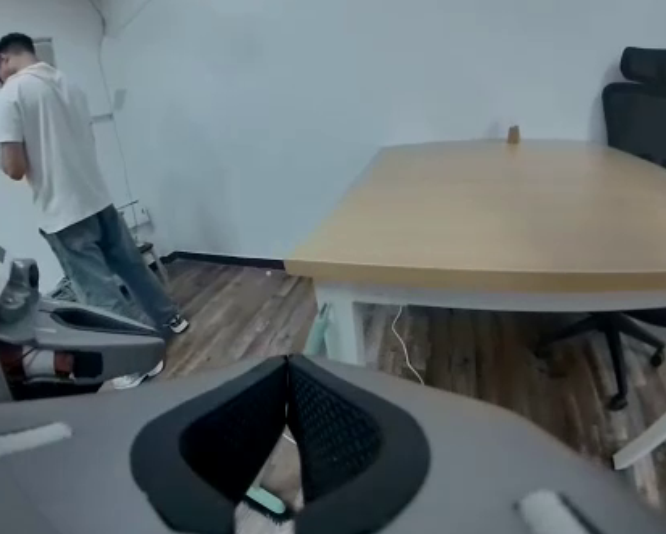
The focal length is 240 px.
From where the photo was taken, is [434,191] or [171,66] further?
[171,66]

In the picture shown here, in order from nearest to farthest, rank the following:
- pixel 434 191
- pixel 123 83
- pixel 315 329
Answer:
pixel 315 329 < pixel 434 191 < pixel 123 83

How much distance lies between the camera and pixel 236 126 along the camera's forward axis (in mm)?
1188

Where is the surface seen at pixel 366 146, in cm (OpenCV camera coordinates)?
(17.3, -56.3, 107.7)

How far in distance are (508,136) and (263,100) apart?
1.147m

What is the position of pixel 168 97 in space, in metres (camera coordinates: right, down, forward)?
(-1.070, -1.129, 1.167)

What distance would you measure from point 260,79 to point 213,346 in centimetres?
141.7

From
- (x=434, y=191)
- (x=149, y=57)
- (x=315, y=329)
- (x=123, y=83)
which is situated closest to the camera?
(x=315, y=329)

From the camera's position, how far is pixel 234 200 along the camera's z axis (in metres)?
1.471

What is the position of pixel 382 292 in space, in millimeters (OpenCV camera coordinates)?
(61, 31, 300)

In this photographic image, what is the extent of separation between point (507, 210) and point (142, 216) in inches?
96.12

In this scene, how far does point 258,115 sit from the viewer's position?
1123mm

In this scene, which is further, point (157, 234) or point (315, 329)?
point (157, 234)

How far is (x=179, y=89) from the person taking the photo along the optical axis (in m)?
1.123

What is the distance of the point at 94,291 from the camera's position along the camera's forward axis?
713 millimetres

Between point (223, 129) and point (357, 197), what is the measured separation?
4.017 ft

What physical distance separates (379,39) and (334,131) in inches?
18.39

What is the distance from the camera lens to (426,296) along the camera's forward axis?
281mm

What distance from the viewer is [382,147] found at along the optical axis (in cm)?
104.1

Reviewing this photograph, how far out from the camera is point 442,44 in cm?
74.3

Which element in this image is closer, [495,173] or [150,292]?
[495,173]

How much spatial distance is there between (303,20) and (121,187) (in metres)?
1.937

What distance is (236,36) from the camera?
89.0 cm
